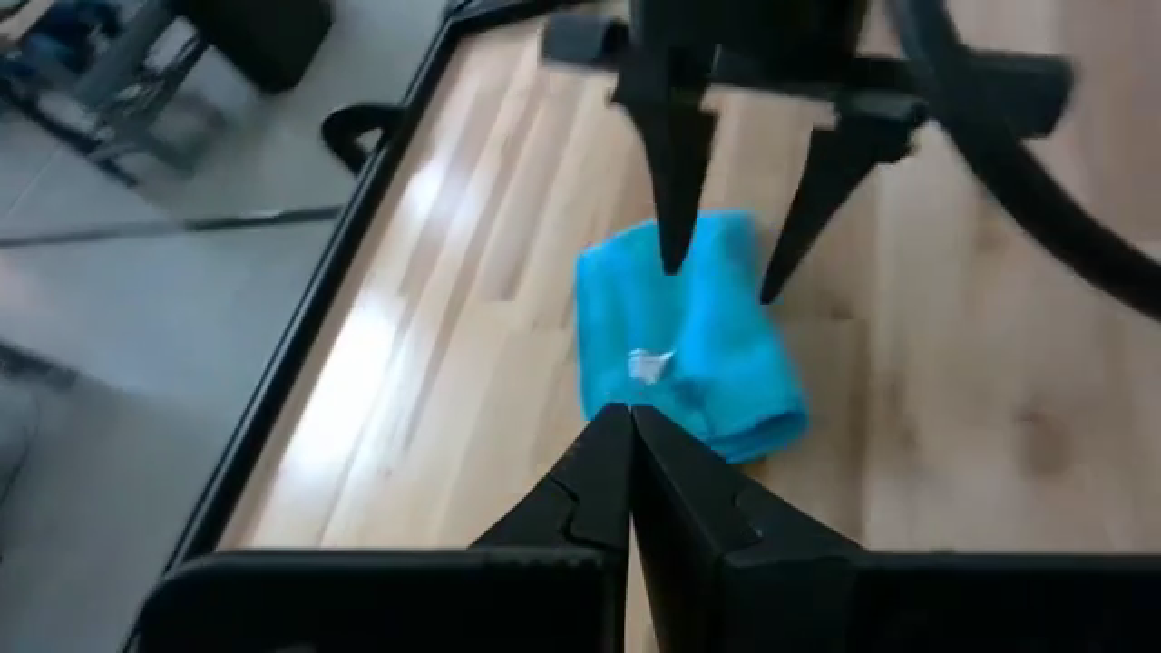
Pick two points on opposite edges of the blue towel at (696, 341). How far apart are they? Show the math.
True span ≈ 10.8 cm
Edges: (581, 375), (769, 321)
Span in pixels = √((769 − 581)² + (375 − 321)²) = 196 px
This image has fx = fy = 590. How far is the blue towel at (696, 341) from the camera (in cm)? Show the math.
Depth = focal length × true span / span in pixels = 590 × 10.8 / 196 = 32.5 cm
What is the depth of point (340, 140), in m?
0.581
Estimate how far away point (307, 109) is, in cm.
269.6
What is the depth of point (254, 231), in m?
2.326
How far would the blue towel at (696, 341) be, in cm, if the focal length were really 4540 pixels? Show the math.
Depth = focal length × true span / span in pixels = 4540 × 10.8 / 196 = 250.2 cm
